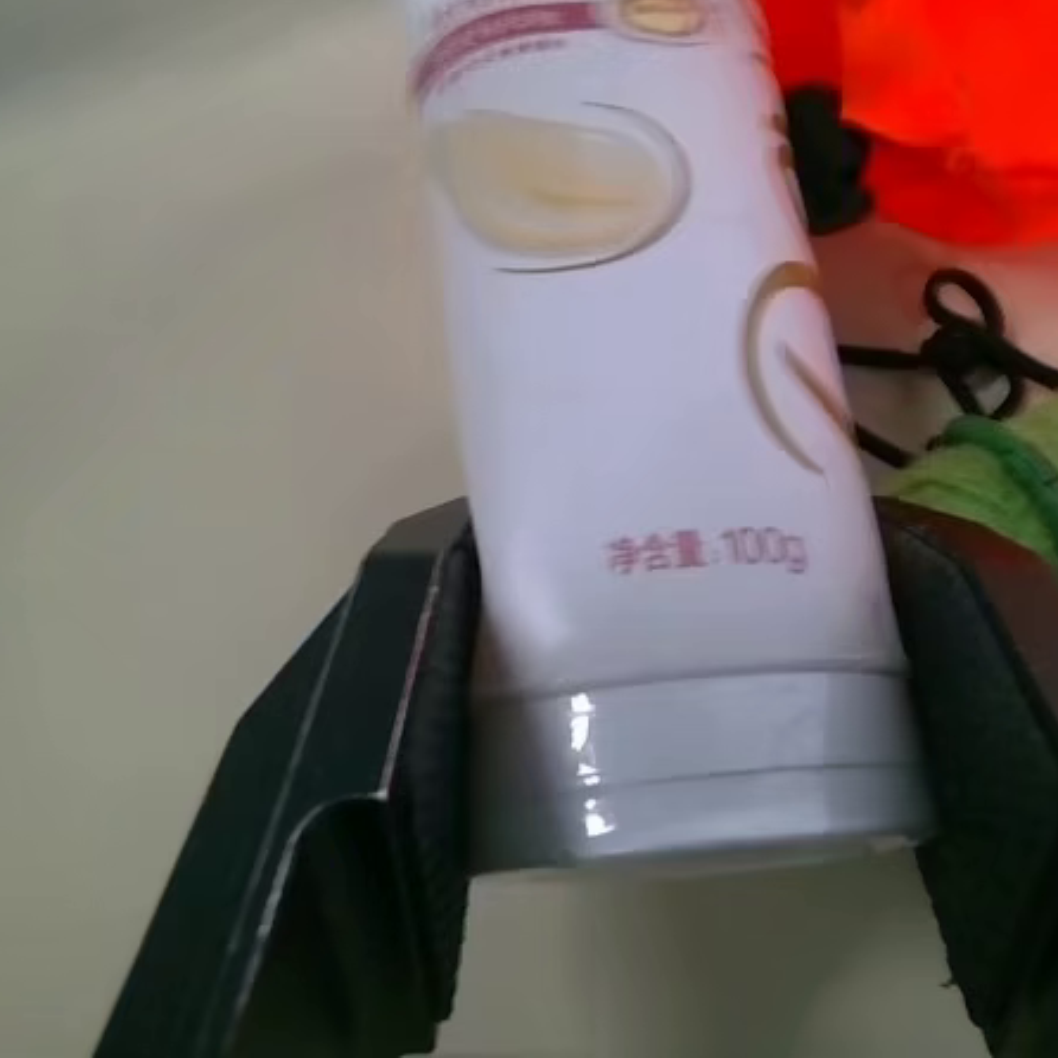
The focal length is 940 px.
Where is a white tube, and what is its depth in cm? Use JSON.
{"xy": [693, 691], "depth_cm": 7.1}
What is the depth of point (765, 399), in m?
0.084
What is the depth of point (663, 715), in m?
0.071
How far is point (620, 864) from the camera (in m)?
0.069
